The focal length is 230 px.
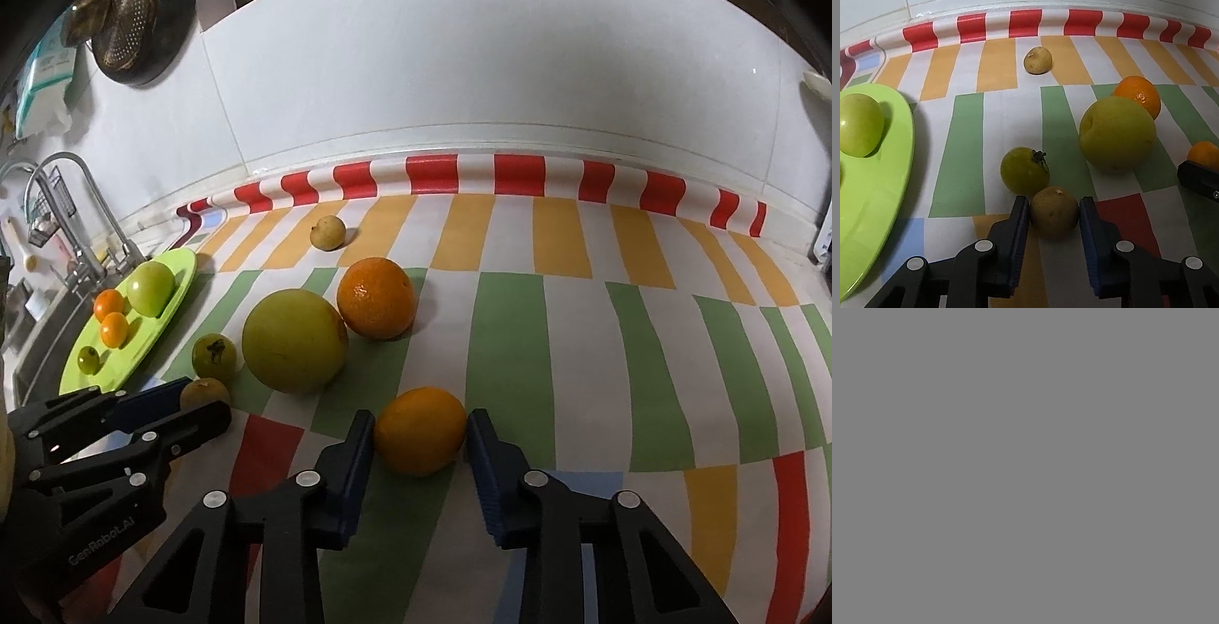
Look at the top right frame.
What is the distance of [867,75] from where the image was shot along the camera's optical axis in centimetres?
24.2

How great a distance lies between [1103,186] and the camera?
14.3 cm

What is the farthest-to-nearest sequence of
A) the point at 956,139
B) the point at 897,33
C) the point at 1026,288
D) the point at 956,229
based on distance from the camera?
the point at 897,33 → the point at 956,139 → the point at 956,229 → the point at 1026,288

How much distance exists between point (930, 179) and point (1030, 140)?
0.251 ft

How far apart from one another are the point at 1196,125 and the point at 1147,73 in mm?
83

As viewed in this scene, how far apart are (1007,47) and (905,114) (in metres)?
0.15

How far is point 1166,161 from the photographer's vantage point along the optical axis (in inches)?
5.98

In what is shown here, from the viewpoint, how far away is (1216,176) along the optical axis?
0.10m

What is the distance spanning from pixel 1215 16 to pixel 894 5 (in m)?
0.51

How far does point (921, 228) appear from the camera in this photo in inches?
5.05

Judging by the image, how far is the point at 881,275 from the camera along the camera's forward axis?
10.7cm

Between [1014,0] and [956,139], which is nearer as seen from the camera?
[956,139]

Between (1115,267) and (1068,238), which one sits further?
(1068,238)

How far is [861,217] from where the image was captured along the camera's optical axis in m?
0.12

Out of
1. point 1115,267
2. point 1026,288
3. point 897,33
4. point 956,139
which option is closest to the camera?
point 1115,267

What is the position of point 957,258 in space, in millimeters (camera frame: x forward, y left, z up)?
(74, 26, -37)

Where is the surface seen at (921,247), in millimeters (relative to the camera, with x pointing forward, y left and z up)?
(121, 66, -57)

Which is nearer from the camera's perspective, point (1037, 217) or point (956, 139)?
point (1037, 217)

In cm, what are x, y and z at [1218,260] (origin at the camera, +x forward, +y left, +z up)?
(10.3, -12.2, -7.4)

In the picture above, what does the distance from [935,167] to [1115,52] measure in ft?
0.76

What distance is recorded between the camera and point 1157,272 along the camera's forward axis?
2.33 inches

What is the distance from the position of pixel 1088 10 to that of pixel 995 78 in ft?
0.49

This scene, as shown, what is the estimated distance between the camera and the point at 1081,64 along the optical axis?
0.23 m
